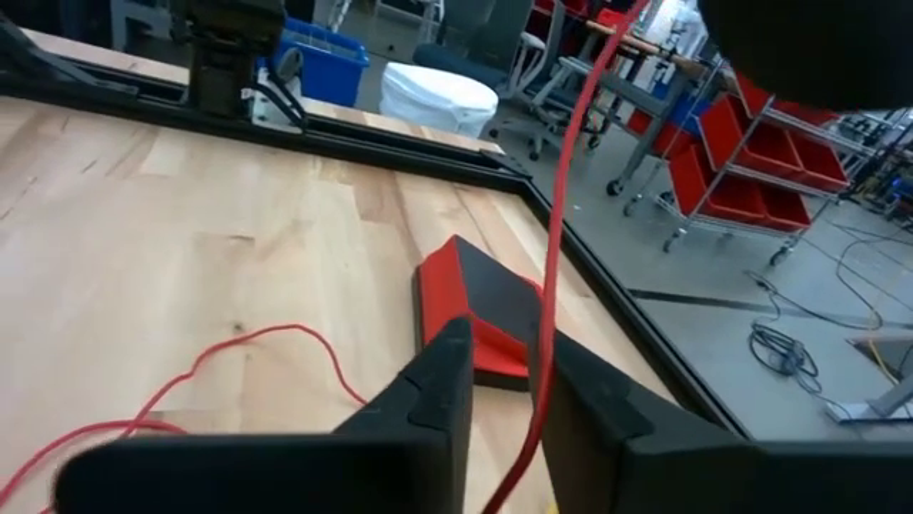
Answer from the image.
Compared with the jaws, is the round black reel on the left or the right? Answer: right
